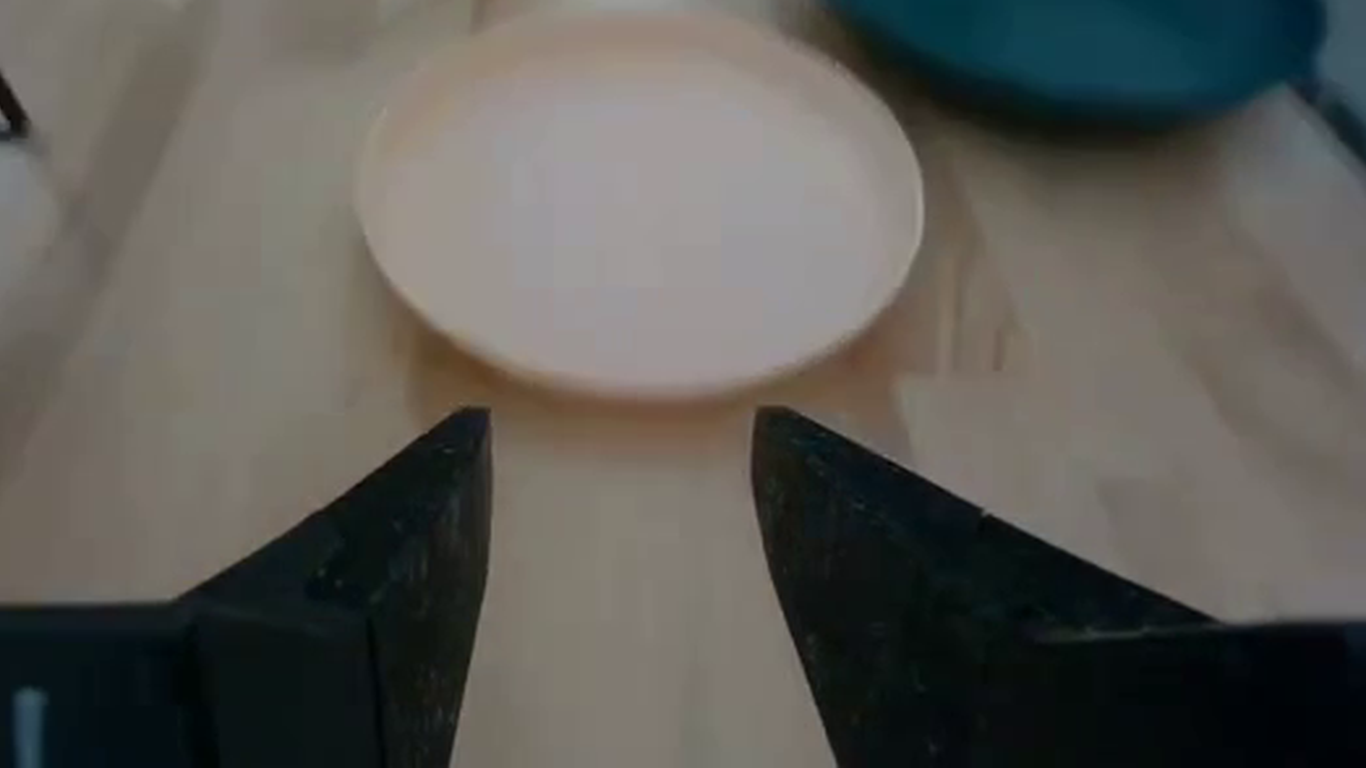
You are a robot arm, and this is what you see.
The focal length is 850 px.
Input: What's the distance from my viewpoint to the pale plate located at <643, 202>?
Output: 0.30 m
Input: Let's figure out how wide the pale plate located at <643, 202> is.
Output: 0.18 m
Input: Report the point-to-point distance between the pale plate located at <643, 202> and the dark teal plate located at <1085, 1>.
Output: 0.24 m
